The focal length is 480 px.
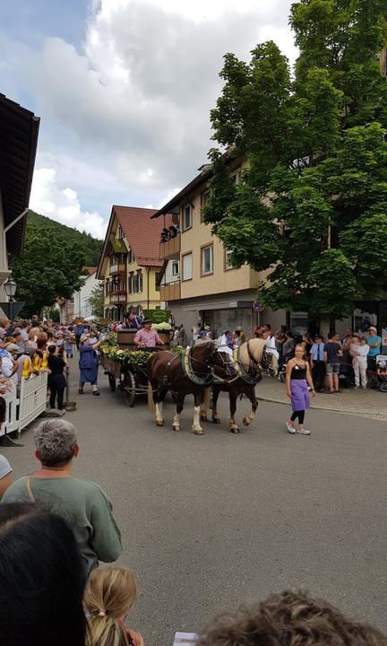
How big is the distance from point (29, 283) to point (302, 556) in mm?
41412

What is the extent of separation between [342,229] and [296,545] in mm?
12441

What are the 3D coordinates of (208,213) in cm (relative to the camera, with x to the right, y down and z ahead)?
(54, -397, 1767)

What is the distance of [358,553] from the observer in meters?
4.15

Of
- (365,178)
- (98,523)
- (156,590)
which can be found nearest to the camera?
(98,523)

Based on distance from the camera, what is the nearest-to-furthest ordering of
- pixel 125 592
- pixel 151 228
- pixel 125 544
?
pixel 125 592 < pixel 125 544 < pixel 151 228

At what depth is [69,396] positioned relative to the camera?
13805 millimetres

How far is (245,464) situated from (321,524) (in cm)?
219

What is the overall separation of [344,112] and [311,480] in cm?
1379

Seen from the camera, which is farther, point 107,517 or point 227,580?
point 227,580

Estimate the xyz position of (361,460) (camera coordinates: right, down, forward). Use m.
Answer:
(2.46, 2.01, 7.09)

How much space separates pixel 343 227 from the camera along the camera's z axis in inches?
594

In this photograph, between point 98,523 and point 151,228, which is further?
point 151,228

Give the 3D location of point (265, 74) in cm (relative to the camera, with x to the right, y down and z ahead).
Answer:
(220, -759, 1480)

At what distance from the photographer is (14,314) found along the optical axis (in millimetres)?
14953

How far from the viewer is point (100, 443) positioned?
26.9 feet

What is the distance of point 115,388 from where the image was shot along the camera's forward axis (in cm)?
1488

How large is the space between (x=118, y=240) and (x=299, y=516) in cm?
4759

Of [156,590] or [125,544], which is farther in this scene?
[125,544]

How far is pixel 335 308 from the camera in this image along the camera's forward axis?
14336 millimetres

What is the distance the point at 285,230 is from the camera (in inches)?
652

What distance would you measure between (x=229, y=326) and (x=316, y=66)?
14.1 m

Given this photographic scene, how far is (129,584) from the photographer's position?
5.81 ft
